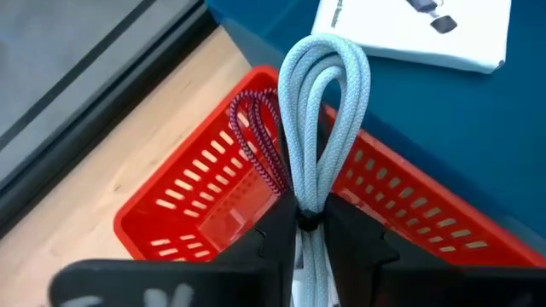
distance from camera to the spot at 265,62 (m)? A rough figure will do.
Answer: Close to 0.17m.
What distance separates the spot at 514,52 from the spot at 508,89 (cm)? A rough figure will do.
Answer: I'd say 3cm.
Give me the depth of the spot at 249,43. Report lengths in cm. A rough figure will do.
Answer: 16cm.
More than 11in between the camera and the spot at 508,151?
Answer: nope
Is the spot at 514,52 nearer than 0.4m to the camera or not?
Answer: yep
